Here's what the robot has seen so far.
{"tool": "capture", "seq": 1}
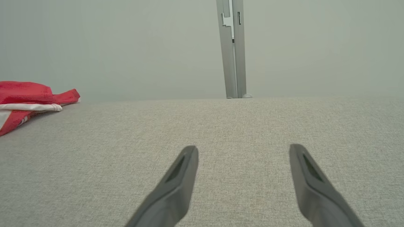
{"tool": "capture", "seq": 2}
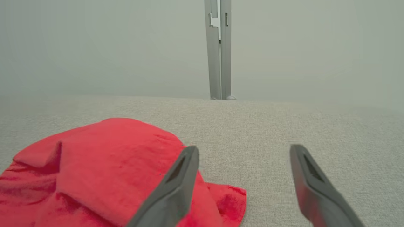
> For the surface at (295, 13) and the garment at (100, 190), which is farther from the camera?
the surface at (295, 13)
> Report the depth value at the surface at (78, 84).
35.3 in
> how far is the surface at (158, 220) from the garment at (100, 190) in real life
4.3 in
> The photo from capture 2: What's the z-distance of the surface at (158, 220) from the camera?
2.7 in
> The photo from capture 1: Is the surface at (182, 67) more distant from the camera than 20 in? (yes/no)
yes
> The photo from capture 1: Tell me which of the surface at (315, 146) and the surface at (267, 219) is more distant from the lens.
the surface at (315, 146)
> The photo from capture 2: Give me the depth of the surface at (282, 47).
27.9 in
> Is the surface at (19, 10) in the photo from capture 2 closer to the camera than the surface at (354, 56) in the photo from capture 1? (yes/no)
no
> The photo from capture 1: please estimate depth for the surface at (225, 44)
29.3 in
